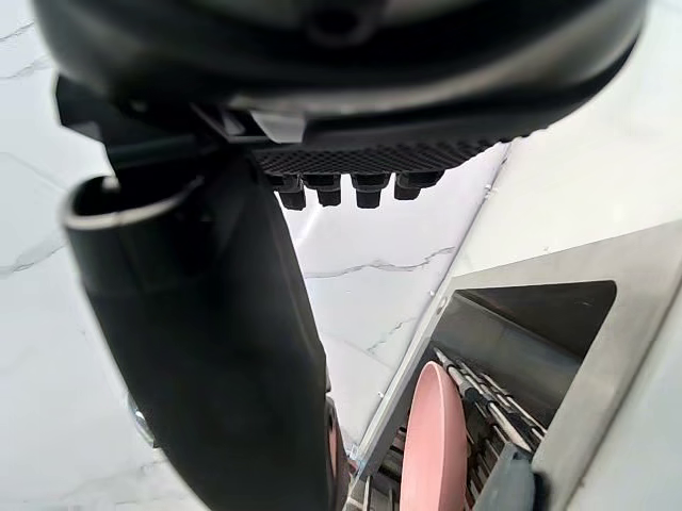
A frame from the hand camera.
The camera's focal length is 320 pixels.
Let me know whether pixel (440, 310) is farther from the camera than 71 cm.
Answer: No
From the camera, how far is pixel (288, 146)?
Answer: Around 6.0 cm
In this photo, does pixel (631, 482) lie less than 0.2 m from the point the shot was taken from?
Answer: Yes
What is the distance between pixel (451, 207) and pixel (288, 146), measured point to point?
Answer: Around 56.5 cm
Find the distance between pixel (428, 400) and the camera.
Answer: Around 34.4 cm
